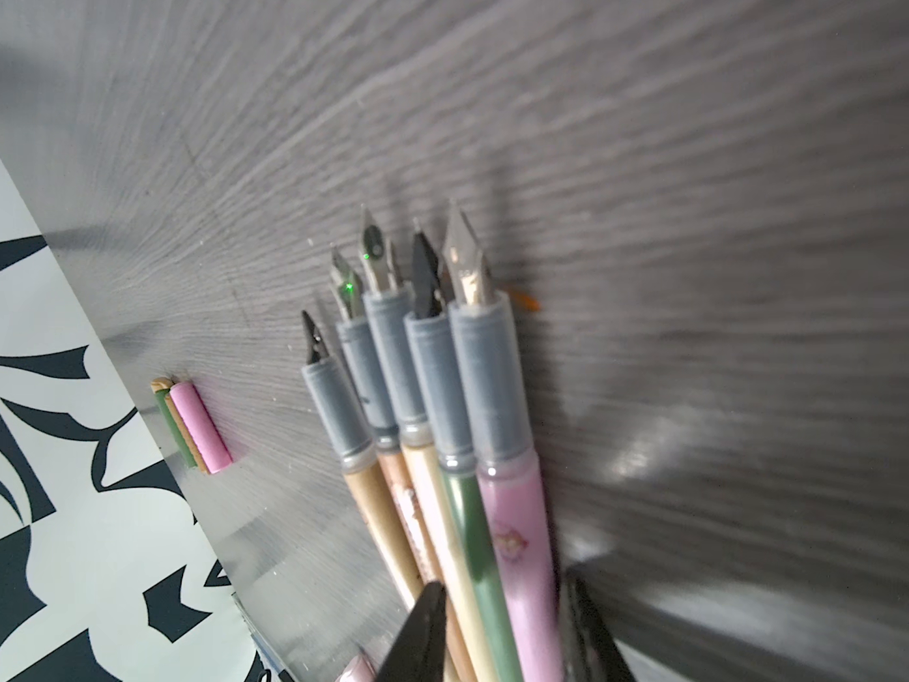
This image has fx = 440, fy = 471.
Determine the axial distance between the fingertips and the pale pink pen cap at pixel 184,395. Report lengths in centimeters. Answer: 17.7 centimeters
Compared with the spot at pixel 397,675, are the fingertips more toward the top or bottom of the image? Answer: top
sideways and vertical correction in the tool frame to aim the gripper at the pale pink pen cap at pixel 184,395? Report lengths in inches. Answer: 7.9 inches left, 2.4 inches down
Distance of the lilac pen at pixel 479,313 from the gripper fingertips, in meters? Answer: 0.062 meters
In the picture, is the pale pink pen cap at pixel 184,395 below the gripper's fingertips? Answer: no
